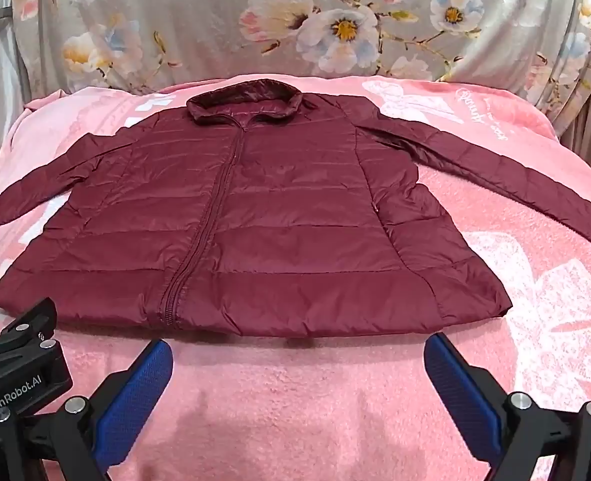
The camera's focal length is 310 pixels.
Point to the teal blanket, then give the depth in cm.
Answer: I'd need a view that shows the teal blanket, and this one doesn't.
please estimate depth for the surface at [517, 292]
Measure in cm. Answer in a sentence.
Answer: The distance from the camera to the surface at [517, 292] is 24.8 centimetres.
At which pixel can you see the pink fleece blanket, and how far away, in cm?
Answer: [296, 423], 17.5 centimetres
